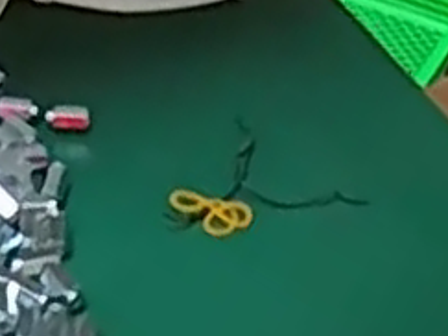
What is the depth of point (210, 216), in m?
0.57
